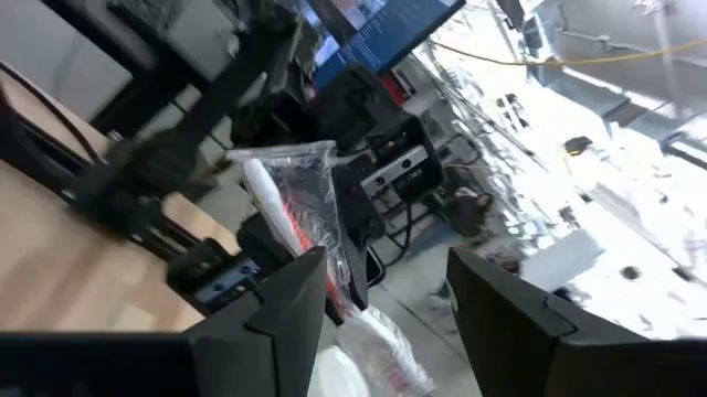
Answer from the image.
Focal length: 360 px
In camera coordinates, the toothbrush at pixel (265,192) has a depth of fourteen centimetres.
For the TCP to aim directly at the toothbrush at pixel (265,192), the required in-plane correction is five centimetres to the left and one centimetre up.
